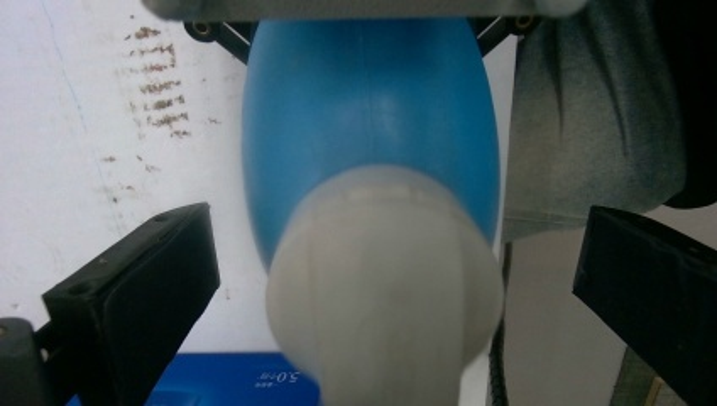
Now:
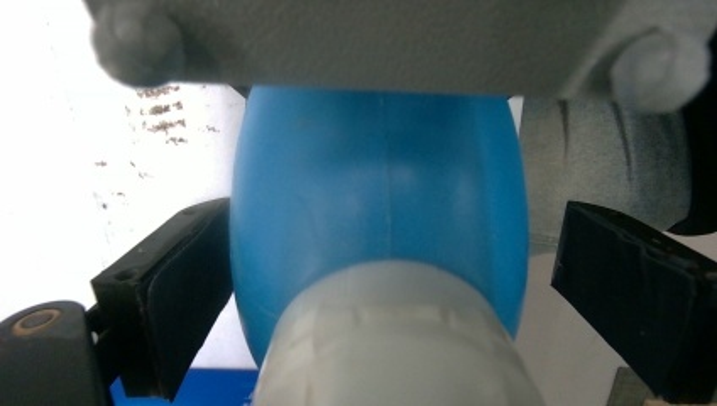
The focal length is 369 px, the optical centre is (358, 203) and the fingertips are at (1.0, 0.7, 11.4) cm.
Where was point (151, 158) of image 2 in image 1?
[157, 151]
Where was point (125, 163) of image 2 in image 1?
[133, 157]
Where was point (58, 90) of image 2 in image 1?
[64, 90]
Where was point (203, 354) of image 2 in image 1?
[211, 339]
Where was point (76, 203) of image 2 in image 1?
[86, 198]
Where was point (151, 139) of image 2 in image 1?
[156, 133]
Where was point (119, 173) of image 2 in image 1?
[127, 167]
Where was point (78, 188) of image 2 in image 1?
[87, 184]
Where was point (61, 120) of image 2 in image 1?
[69, 119]
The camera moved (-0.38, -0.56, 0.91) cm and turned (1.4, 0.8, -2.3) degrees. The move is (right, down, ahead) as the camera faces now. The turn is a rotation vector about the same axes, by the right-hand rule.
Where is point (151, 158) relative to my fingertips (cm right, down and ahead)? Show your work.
Same point in image 1: (157, 151)
Lens distortion: small
Without the rotation = (157, 151) rotated by (-1.4, -0.8, 2.3) degrees = (153, 152)
Shift in y = 152 - 158 = -6 px, too small to triangulate
Depth ~ 25.2 cm
Right of the camera ~ -14.3 cm
Down from the camera ~ -3.1 cm
Offset = (right, down, depth) - fingertips = (-14.3, -3.1, 25.2) - (1.0, 0.7, 11.4) = (-15.3, -3.8, 13.8) cm
If I closed now, would that point be between the fingertips? no
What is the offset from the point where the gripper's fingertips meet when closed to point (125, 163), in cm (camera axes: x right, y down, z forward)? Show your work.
Same point in image 1: (133, 157)
Lens distortion: small
Without the rotation = (133, 157) rotated by (-1.4, -0.8, 2.3) degrees = (128, 157)
Shift in y = 157 - 163 = -6 px, too small to triangulate
Depth ~ 25.4 cm
Right of the camera ~ -16.2 cm
Down from the camera ~ -2.8 cm
Offset = (right, down, depth) - fingertips = (-16.2, -2.8, 25.4) - (1.0, 0.7, 11.4) = (-17.2, -3.5, 14.0) cm
If I closed now, would that point be between the fingertips? no
